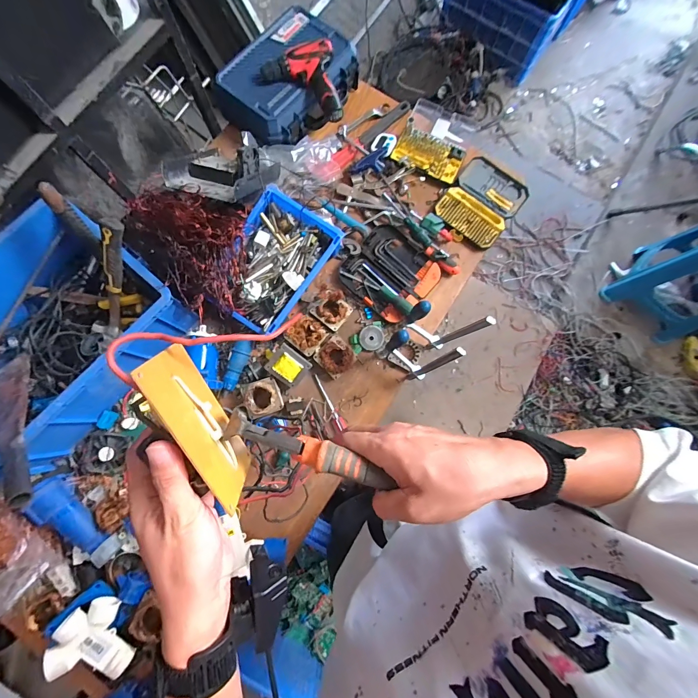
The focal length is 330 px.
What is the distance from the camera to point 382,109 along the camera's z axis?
96.7 centimetres

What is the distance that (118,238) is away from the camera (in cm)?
62.4

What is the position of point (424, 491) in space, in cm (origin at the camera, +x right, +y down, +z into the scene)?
(5.5, 10.2, 23.7)

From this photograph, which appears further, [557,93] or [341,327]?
[557,93]

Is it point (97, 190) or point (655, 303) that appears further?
point (655, 303)

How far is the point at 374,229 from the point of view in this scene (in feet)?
2.88

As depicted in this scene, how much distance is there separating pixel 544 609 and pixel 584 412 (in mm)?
1757

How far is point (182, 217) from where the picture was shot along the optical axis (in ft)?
2.17

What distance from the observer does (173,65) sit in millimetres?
1060

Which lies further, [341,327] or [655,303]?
[655,303]

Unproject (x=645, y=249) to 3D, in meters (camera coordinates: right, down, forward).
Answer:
(1.587, -0.532, 1.767)

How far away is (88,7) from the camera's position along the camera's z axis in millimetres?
683

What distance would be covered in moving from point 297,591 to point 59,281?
4.141ft

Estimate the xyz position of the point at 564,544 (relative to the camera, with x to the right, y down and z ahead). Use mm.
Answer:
(203, 184, 311)

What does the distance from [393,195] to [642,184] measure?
191.4 cm

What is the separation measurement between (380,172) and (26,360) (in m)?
0.95

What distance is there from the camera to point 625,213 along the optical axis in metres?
1.81

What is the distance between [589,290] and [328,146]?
1550 millimetres

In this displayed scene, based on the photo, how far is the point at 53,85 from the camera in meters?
0.68

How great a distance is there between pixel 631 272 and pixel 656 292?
226 millimetres

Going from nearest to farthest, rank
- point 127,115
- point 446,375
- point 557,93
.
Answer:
point 127,115 < point 446,375 < point 557,93

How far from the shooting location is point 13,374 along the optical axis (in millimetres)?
693

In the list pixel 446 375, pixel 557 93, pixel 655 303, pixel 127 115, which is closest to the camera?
pixel 127 115
